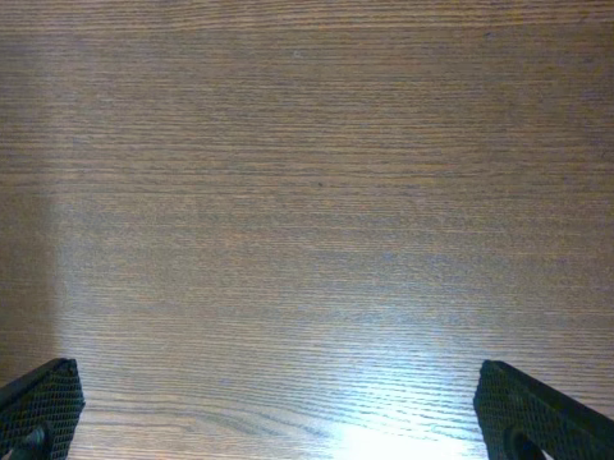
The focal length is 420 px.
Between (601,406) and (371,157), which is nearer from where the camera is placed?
(371,157)

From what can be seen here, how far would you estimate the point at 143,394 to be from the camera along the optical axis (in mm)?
288

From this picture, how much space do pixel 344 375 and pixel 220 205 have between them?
0.471 ft

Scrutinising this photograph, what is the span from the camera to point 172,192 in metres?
0.269

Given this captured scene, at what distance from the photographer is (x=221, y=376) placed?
287 mm

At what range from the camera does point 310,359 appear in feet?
0.939

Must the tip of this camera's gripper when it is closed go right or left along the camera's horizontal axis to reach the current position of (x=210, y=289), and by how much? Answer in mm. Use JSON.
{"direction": "left", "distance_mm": 58}

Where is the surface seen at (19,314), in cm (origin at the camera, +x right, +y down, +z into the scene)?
(-20.5, 6.1, 27.8)

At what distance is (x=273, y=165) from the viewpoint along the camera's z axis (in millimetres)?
268

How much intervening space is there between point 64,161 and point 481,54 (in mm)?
276

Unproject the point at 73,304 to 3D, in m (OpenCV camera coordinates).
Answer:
(-0.164, 0.053, 0.278)

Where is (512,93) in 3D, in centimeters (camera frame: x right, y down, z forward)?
(12.6, -8.4, 26.6)

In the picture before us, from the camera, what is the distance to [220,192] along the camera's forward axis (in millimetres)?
270

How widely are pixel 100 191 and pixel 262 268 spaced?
121 mm

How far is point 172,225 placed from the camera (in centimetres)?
27.2

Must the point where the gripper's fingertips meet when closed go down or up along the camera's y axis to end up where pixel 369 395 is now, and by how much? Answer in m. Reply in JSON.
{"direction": "down", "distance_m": 0.080}

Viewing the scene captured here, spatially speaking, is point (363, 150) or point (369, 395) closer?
point (363, 150)

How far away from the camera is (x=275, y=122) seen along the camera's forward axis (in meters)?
0.265

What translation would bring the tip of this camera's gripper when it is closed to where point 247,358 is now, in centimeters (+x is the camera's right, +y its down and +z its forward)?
(-3.4, 5.5, 19.1)

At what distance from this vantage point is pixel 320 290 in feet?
0.918

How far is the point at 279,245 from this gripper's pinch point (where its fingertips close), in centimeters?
18.3

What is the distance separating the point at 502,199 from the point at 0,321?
35.4cm

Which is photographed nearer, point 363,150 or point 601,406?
point 363,150

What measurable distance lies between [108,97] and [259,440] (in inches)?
10.14

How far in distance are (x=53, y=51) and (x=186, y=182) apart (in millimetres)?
121
